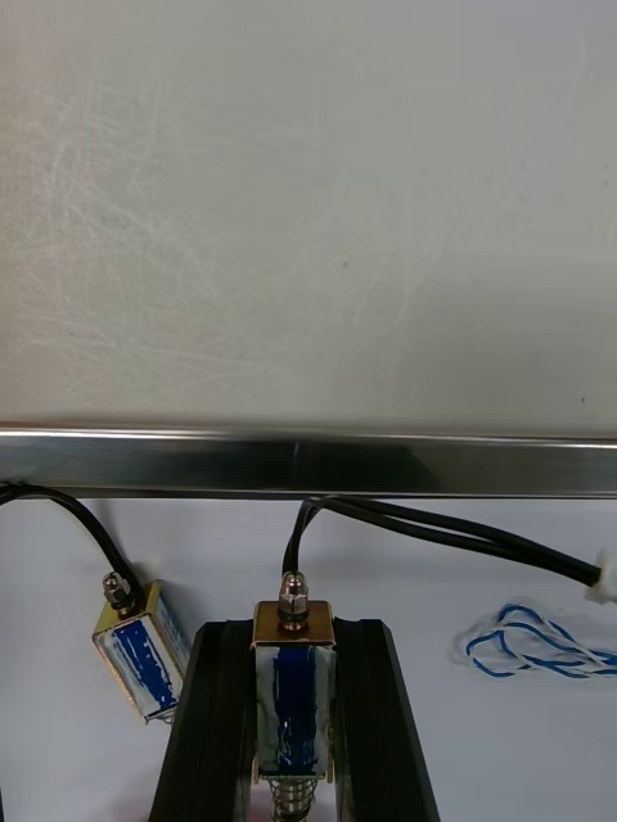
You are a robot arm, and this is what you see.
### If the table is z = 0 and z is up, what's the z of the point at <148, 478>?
Approximately 2.8 cm.

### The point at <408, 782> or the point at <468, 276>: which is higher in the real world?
The point at <408, 782>.

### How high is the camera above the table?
Approximately 12.7 cm.

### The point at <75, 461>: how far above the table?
Approximately 2.9 cm.

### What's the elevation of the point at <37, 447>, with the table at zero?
Approximately 2.9 cm.

